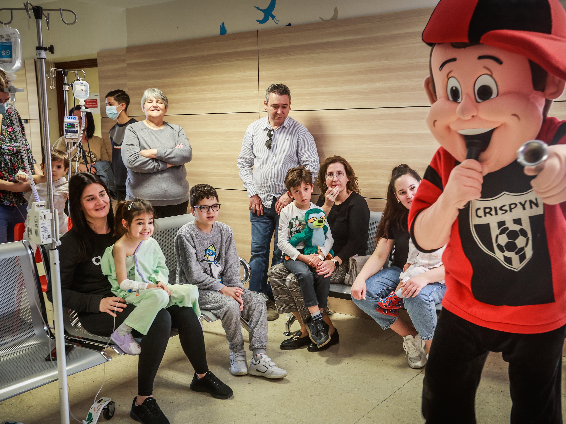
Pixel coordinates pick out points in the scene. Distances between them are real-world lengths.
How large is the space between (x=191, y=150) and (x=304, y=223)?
56.6 inches

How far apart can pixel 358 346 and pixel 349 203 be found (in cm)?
91

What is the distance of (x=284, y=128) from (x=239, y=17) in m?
1.16

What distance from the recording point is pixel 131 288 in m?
2.32

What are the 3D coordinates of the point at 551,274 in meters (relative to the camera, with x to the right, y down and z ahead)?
(0.65, 0.15, 1.18)

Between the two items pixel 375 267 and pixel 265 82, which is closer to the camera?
pixel 375 267

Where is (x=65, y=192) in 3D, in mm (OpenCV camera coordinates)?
(-1566, -142, 3571)

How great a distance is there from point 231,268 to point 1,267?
114 cm

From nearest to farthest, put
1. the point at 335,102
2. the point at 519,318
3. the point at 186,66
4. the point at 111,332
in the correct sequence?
the point at 519,318 → the point at 111,332 → the point at 335,102 → the point at 186,66

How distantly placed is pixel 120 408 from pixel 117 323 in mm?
418

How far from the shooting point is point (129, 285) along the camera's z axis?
232cm

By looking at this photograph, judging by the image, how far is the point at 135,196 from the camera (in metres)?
3.74

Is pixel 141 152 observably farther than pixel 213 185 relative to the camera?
No

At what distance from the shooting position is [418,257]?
2718mm

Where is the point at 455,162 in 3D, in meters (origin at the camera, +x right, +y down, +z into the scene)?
(0.47, -0.14, 1.33)

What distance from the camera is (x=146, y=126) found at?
3.73 meters

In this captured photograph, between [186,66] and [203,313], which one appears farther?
[186,66]

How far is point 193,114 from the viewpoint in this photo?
14.4ft

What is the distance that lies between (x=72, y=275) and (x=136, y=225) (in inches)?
14.6

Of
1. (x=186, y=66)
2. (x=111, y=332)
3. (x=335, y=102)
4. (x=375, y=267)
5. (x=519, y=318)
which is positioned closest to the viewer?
(x=519, y=318)

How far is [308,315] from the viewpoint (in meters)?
3.00

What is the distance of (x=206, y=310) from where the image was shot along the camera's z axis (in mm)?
2672

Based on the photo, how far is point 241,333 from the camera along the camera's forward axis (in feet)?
8.75
